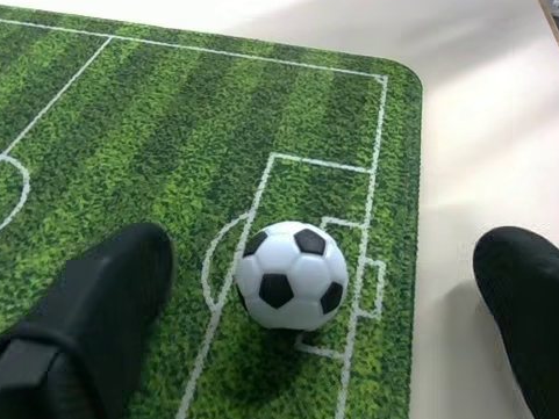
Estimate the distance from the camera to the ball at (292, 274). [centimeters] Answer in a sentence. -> The camera sees the ball at (292, 274) at a depth of 8 centimetres.
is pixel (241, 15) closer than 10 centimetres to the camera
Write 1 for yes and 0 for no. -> 0
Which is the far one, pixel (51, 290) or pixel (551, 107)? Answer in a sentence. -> Between pixel (51, 290) and pixel (551, 107), the one lying at greater depth is pixel (551, 107).
